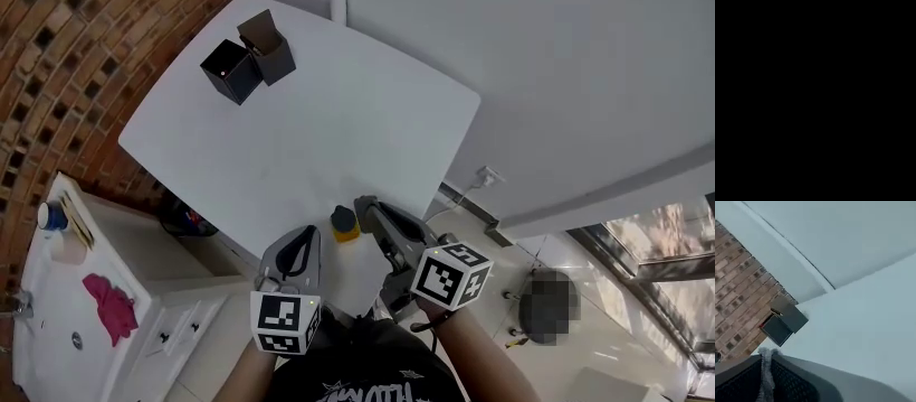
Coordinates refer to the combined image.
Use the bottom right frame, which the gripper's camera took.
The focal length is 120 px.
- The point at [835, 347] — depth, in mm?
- 287mm
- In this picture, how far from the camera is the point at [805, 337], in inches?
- 16.2in
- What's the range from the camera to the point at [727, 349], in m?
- 0.610m
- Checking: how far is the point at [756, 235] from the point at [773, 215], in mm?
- 222mm
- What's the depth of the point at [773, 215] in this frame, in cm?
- 44.8cm
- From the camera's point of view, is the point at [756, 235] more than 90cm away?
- no
